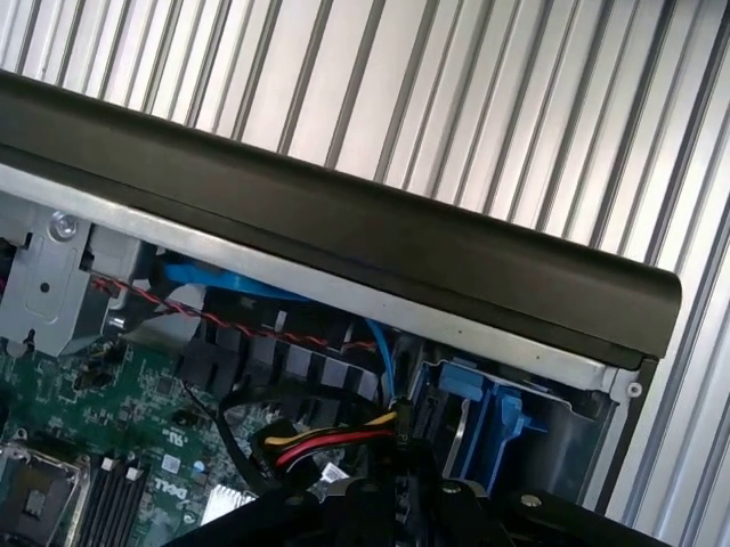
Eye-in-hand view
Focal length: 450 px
the point at <262, 172> camera depth (mm) = 170
shallower of the point at <130, 114> and the point at <116, 29> = point at <130, 114>
farther target (the point at <633, 377>, the point at <238, 418>) = point at <238, 418>
